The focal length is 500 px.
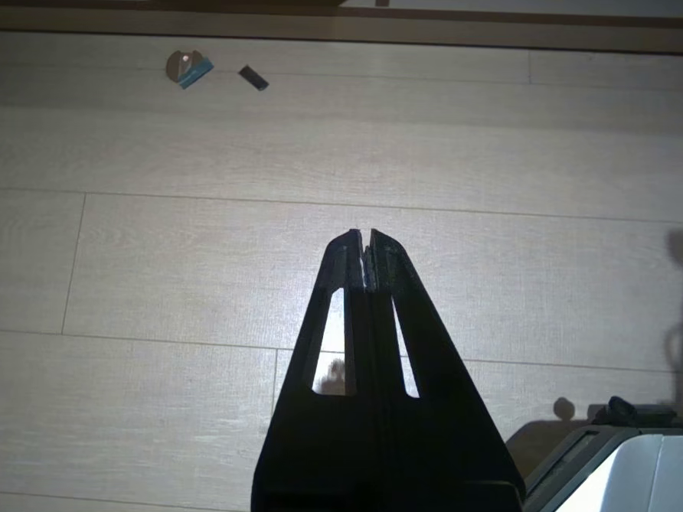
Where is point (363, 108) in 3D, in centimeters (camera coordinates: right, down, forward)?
(3.0, -21.2, 72.0)

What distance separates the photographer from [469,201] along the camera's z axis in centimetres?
68.9

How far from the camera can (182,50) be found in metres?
0.74

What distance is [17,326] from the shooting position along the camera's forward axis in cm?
64.4

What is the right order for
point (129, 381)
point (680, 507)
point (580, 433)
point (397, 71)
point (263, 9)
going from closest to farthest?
1. point (680, 507)
2. point (580, 433)
3. point (129, 381)
4. point (263, 9)
5. point (397, 71)

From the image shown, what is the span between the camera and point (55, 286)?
656 mm

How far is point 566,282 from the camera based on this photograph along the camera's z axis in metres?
0.66

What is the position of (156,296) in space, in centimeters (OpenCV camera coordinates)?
(-24.8, 5.4, 65.2)

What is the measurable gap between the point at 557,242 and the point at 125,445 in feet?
2.04

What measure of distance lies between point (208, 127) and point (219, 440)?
0.43 meters

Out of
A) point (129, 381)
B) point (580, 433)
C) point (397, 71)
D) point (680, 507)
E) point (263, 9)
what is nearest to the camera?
point (680, 507)

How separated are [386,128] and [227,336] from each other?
363mm

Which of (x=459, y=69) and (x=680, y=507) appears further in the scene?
(x=459, y=69)

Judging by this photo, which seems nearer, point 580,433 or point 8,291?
point 580,433

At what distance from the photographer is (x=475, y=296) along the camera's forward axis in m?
0.66

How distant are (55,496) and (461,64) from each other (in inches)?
31.46

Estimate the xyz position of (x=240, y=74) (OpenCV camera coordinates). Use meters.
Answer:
(-0.151, -0.268, 0.731)

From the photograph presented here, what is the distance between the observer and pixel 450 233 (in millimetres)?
678

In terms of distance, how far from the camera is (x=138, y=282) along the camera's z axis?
657 mm

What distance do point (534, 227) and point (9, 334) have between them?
0.72 metres

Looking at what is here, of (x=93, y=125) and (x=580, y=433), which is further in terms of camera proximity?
(x=93, y=125)

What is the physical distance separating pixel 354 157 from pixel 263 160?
0.417ft

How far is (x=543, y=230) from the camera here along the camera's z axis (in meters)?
0.68
